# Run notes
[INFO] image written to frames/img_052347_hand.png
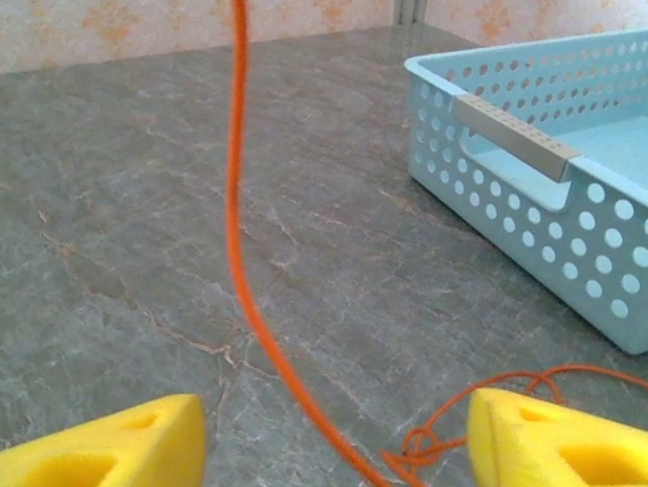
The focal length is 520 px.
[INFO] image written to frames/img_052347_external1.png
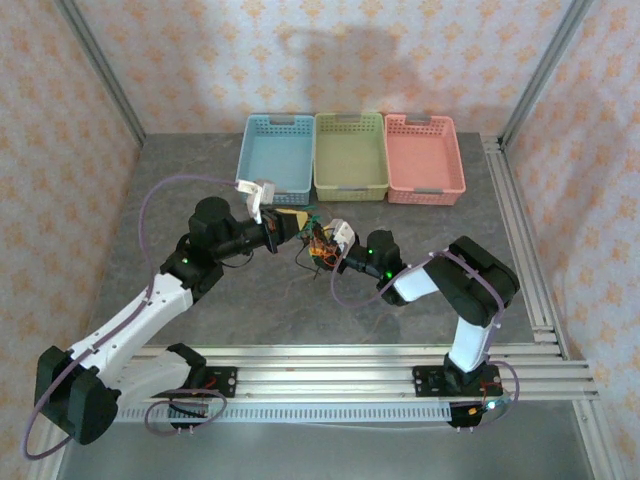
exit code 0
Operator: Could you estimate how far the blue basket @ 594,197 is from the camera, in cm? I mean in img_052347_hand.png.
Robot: roughly 22.4 cm
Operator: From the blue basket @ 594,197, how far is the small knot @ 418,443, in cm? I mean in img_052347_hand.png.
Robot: roughly 12.9 cm
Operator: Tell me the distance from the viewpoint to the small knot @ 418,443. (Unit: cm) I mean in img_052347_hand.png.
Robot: roughly 20.9 cm
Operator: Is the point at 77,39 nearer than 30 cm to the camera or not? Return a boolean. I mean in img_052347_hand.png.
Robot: false
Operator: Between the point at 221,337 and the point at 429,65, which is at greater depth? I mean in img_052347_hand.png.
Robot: the point at 429,65
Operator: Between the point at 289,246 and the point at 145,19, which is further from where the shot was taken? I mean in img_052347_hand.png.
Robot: the point at 145,19
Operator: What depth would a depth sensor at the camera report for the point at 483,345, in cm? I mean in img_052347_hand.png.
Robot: roughly 25.0 cm
